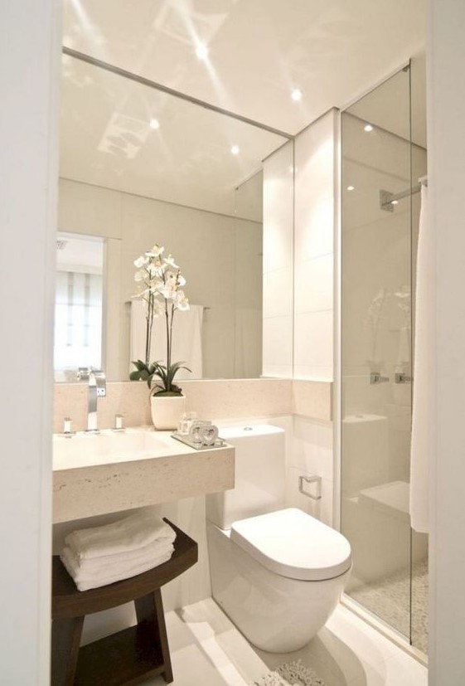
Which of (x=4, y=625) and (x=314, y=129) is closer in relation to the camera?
(x=4, y=625)

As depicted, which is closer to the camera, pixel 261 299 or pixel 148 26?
pixel 148 26

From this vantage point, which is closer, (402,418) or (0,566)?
(0,566)

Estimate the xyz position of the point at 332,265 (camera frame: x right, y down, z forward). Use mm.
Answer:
(521, -405, 1945)

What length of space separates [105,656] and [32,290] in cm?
155

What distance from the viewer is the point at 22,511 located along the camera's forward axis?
0.47 meters

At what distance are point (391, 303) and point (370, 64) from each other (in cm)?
106

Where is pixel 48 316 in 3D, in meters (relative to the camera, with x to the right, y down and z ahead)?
(-0.24, -0.03, 0.49)

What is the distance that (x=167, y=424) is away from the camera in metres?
1.63

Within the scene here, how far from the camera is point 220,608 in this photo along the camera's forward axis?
178cm

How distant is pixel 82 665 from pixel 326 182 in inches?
92.7

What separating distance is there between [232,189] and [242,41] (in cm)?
71

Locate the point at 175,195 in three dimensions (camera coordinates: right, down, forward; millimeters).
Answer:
(-292, -754, 1912)

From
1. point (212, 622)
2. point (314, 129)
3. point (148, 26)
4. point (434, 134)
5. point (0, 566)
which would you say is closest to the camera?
point (0, 566)

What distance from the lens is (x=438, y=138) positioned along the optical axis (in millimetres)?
637

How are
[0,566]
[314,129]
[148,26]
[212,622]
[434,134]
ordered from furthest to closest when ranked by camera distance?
[314,129] → [212,622] → [148,26] → [434,134] → [0,566]

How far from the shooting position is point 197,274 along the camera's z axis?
1979mm

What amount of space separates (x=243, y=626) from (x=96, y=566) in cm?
82

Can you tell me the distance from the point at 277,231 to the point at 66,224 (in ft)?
3.86

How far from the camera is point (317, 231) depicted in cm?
205

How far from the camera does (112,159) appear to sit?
1754 millimetres

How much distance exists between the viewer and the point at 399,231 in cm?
185

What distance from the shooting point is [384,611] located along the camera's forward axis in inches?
68.8
